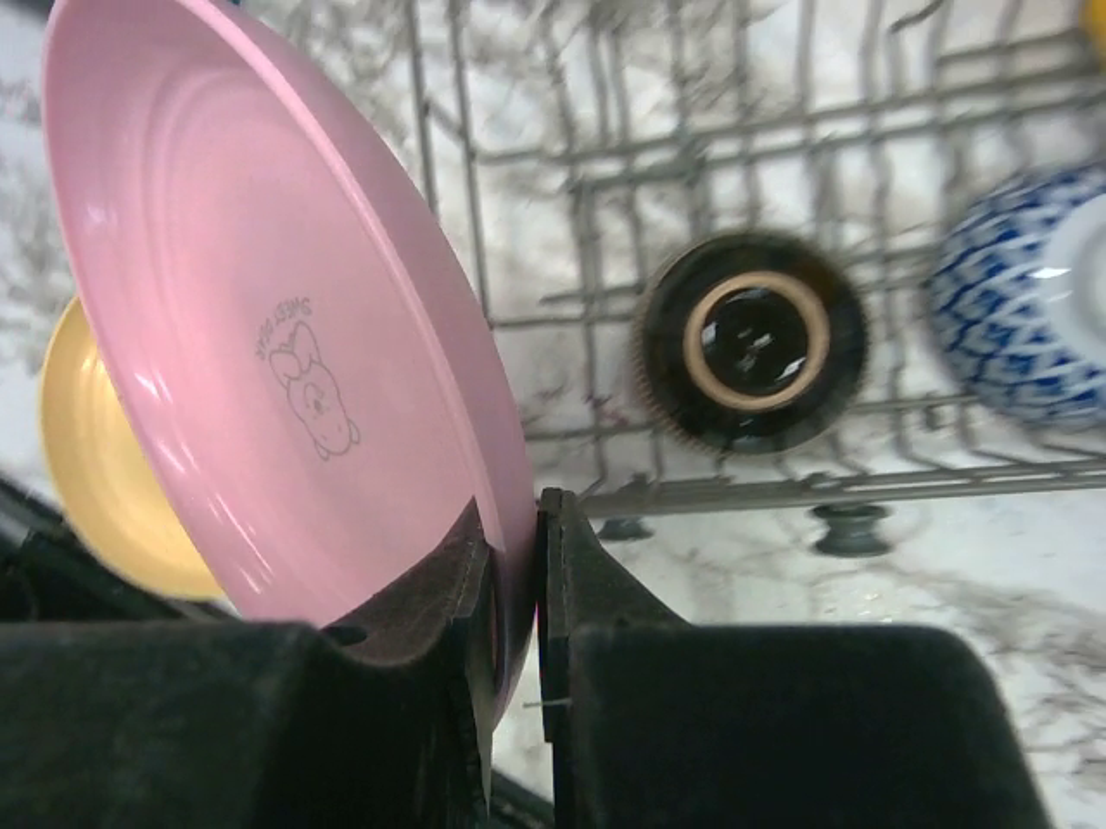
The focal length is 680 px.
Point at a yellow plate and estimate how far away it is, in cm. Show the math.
Location: (116, 508)
Edges: (47, 357), (164, 594)
Size in the image = sqrt((164 - 47)^2 + (594 - 357)^2) = 264 px
Physical size ≈ 15.5 cm
Distance = focal length * physical size / size in the image = 680 * 15.5 / 264 = 39.9 cm
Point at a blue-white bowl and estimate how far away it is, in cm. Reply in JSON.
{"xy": [1020, 280], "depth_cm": 26.4}
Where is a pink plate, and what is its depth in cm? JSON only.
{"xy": [294, 337], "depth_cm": 18.0}
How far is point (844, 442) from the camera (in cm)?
33.0
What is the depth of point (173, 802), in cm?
2.9
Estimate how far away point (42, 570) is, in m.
0.428
